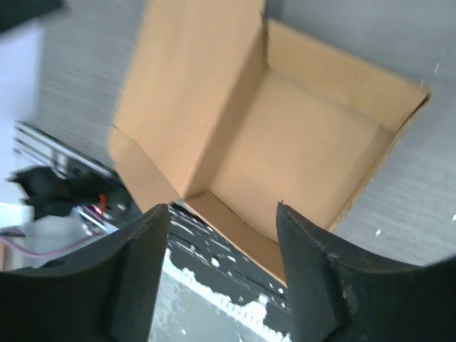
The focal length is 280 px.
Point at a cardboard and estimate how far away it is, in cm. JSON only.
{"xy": [246, 115], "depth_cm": 39.7}
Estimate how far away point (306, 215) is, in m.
0.377
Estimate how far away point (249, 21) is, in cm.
32.1
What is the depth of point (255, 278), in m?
0.430
